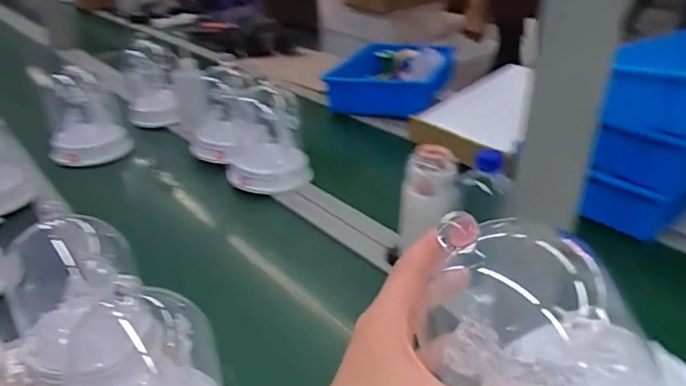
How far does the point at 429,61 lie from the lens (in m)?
1.371

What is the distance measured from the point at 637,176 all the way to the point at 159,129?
1009 mm

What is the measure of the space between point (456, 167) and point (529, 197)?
13.3cm

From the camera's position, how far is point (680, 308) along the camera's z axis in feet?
2.122

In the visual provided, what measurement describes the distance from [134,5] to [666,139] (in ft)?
8.188

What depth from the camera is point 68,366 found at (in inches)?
23.25

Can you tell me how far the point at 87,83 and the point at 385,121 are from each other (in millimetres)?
663

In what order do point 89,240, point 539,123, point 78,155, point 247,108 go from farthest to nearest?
point 78,155 → point 247,108 → point 89,240 → point 539,123

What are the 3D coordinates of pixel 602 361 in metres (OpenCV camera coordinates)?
(0.173, 0.113, 0.357)

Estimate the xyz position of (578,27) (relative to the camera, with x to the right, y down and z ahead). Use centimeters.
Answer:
(19.6, -13.8, 44.5)

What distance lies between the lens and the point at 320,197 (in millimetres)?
954

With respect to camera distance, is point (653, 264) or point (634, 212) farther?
point (634, 212)

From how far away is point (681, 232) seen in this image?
90.9cm

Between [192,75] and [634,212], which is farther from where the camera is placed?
[192,75]

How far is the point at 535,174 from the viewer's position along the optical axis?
0.540 metres

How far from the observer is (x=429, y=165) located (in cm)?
68.3

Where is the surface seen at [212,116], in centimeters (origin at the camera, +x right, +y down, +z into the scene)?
(-28.7, -16.8, 117.0)

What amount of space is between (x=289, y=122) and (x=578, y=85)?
0.618m

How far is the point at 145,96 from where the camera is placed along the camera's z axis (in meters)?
1.361

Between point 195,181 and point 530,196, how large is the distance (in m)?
0.786

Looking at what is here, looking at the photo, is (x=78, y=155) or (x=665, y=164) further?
(x=78, y=155)

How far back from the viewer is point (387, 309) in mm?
321

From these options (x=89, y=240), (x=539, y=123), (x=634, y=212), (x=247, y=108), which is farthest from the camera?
(x=247, y=108)
